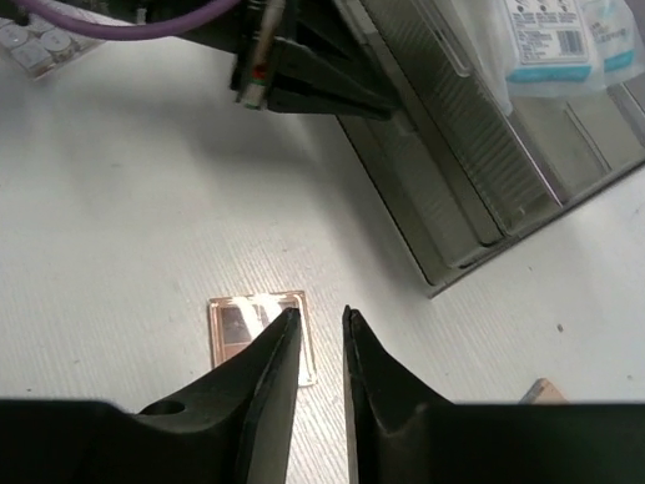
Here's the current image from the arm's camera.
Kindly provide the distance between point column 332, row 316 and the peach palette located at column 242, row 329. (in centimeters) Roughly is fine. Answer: Just about 7 centimeters.
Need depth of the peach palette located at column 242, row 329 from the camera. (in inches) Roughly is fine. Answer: Roughly 13 inches.
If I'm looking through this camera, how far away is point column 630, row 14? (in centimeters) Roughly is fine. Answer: Point column 630, row 14 sits about 30 centimeters away.
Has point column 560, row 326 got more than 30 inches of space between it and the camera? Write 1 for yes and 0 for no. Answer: 0
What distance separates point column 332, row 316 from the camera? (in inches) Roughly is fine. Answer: Estimated at 14 inches.
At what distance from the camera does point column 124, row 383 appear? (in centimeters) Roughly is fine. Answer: About 31 centimeters.
